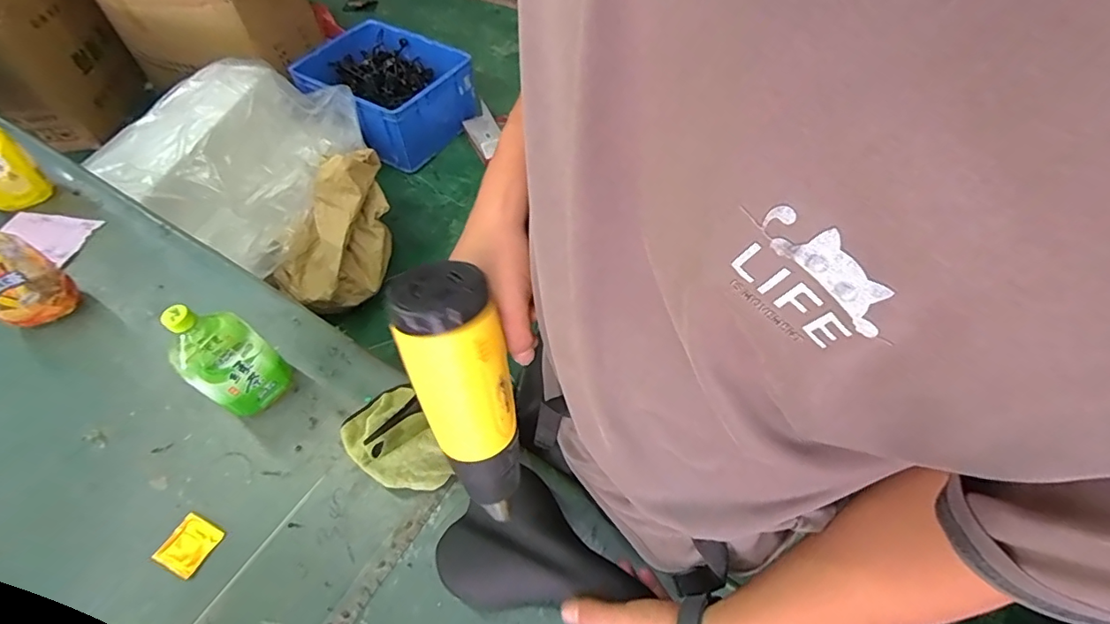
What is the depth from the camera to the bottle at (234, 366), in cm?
68.9
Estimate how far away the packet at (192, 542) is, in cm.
64.4
